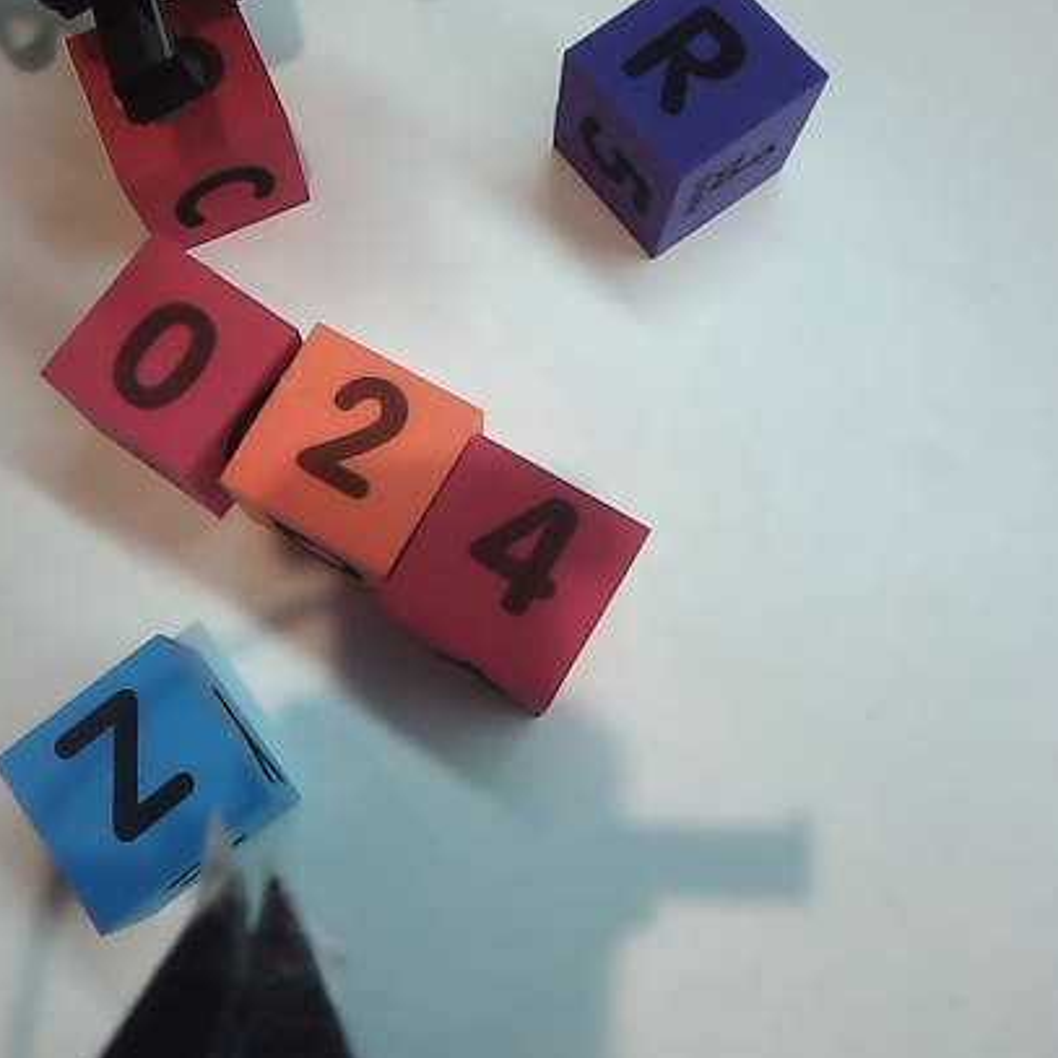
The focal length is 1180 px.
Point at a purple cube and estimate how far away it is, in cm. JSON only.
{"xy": [690, 92], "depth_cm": 32.2}
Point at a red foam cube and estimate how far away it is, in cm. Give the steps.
Pixel: (516, 560)
Opposite edges: (457, 657), (563, 481)
Apparent size = √((563 - 457)² + (657 - 481)²) = 205 px
Actual size ≈ 5.1 cm
Depth = focal length × actual size / apparent size = 1180 × 5.1 / 205 = 29.4 cm
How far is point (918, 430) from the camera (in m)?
0.342
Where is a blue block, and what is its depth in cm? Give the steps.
Pixel: (123, 775)
Opposite edges: (78, 697), (201, 858)
Apparent size = √((201 - 78)² + (858 - 697)²) = 203 px
Actual size ≈ 4.9 cm
Depth = focal length × actual size / apparent size = 1180 × 4.9 / 203 = 28.5 cm
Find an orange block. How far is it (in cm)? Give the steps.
Pixel: (349, 451)
Opposite edges: (299, 538), (402, 367)
Apparent size = √((402 - 299)² + (538 - 367)²) = 200 px
Actual size ≈ 5.2 cm
Depth = focal length × actual size / apparent size = 1180 × 5.2 / 200 = 30.7 cm
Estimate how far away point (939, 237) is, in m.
0.357
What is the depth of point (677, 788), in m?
0.321
